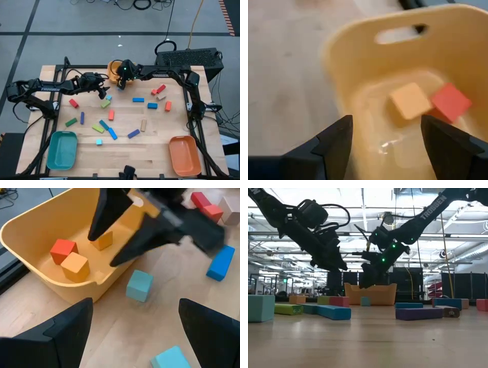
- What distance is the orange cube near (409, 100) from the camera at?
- 15.0 centimetres
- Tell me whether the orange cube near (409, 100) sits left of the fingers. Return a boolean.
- false
